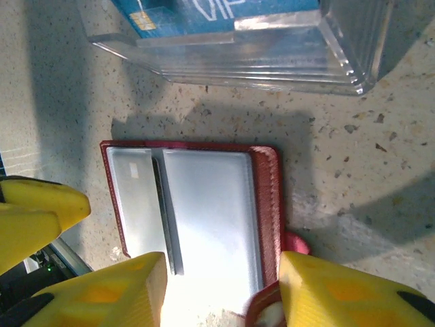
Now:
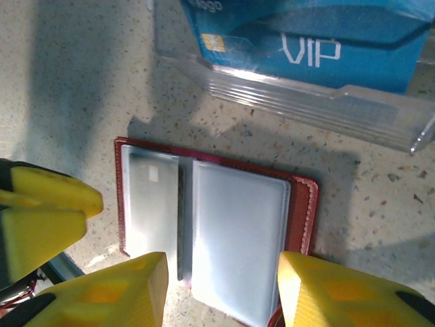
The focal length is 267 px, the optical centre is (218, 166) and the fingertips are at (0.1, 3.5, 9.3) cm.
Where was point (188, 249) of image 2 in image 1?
[176, 243]
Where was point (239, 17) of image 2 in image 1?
out of view
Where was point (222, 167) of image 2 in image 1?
[188, 151]
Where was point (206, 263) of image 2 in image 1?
[193, 254]
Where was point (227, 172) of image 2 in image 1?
[193, 155]
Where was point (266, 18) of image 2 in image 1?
out of view
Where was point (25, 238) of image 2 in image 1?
out of view
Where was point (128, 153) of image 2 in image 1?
[112, 155]
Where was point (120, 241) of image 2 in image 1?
[122, 244]
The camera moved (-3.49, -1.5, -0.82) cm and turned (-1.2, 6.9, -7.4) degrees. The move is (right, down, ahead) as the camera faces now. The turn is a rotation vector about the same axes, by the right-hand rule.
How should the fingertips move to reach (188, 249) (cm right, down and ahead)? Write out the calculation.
Same point in image 1: (176, 243)
Lens distortion: small
Without the rotation = (176, 243) rotated by (1.2, -6.9, 7.4) degrees = (133, 231)
Shift in x = 133 - 188 = -55 px
Pixels from centre = 133 - 218 = -85 px
Depth = (focal length × move right - pixels from centre × move ahead) / shift = (267 × (-3.49) - (-85) × (-0.82)) / (-55) = (-931.83 - 69.7) / (-55) = -1001.53 / (-55) = 18.2 cm
Right of the camera = (x - centre x) × depth / focal length = (188 - 218) × 18.2 / 267 = -2.0 cm
Down from the camera = (y - centre y) × depth / focal length = (249 - 166) × 18.2 / 267 = 5.7 cm
Offset = (right, down, depth) - fingertips = (-2.0, 5.7, 18.2) - (0.1, 3.5, 9.3) = (-2.1, 2.2, 8.9) cm
If I closed now, would that point be between the fingertips? no
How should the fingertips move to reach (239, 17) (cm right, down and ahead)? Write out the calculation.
Same point in image 1: out of view, so can't triangulate
Estimated depth ≈ 9.6 cm
Right of the camera = (x - centre x) × depth / focal length = (239 - 218) × 9.6 / 267 = 0.8 cm
Down from the camera = (y - centre y) × depth / focal length = (17 - 166) × 9.6 / 267 = -5.4 cm
Offset = (right, down, depth) - fingertips = (0.8, -5.4, 9.6) - (0.1, 3.5, 9.3) = (0.7, -8.9, 0.3) cm
If I closed now, would that point be between the fingertips? no
